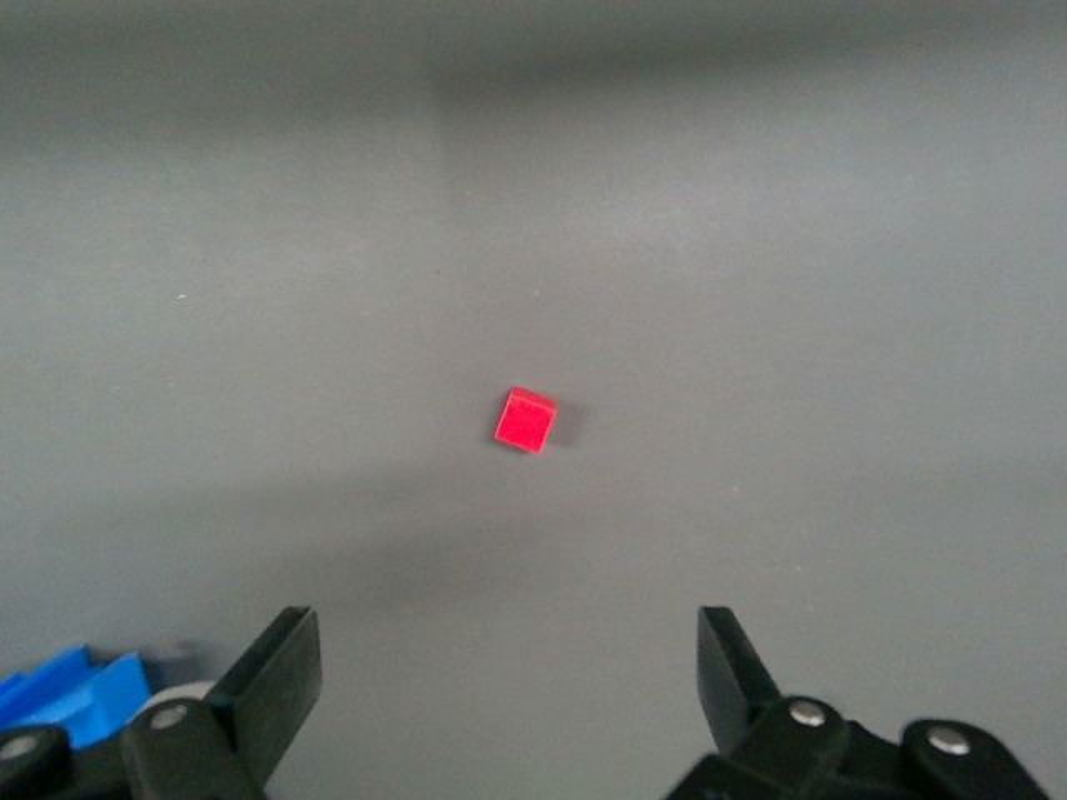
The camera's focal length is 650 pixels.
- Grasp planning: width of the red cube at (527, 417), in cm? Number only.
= 3.5
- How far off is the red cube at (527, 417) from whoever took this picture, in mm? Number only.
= 472
